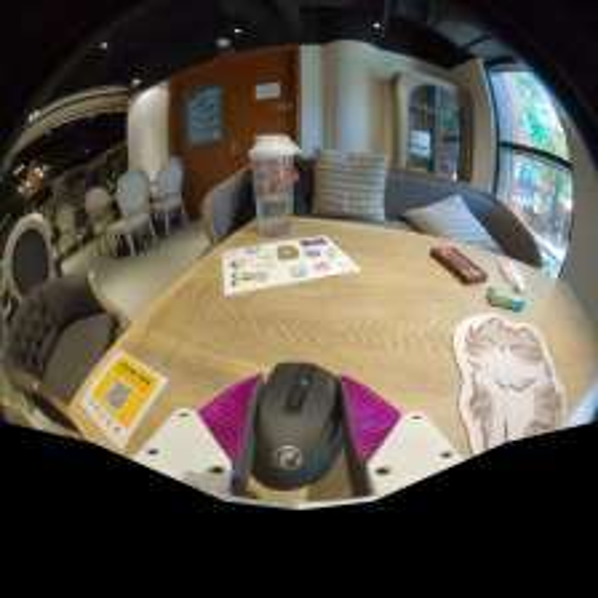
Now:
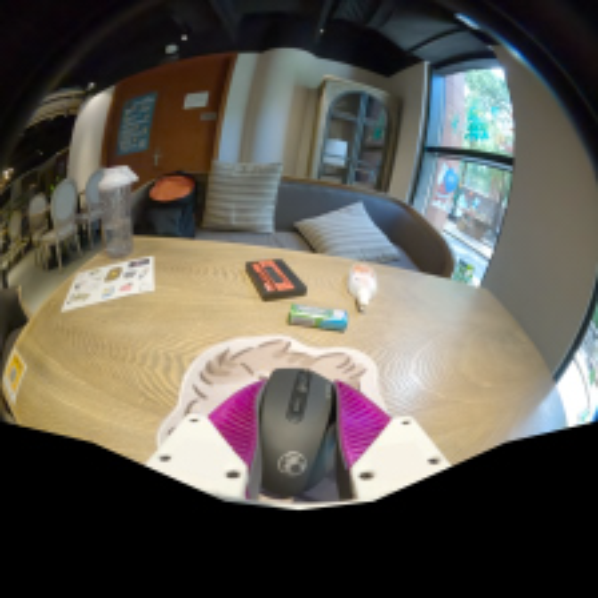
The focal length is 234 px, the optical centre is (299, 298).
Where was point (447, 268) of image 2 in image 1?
[535, 261]
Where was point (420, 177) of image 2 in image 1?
[499, 171]
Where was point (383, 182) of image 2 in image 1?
[465, 174]
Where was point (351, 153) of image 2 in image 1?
[434, 145]
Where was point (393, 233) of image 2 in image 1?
[489, 226]
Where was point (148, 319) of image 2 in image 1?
[379, 300]
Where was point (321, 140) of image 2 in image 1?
[406, 131]
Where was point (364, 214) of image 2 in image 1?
[463, 207]
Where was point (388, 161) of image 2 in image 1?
[468, 154]
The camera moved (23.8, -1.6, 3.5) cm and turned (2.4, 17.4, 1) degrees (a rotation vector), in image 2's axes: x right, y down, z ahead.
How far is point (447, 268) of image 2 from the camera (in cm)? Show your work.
Match in image 1: (535, 261)
Lens distortion: too large to triangulate
Estimated depth ≈ 100.1 cm
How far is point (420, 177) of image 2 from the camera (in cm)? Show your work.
Match in image 1: (499, 171)
Lens distortion: too large to triangulate
Estimated depth ≈ 168.7 cm
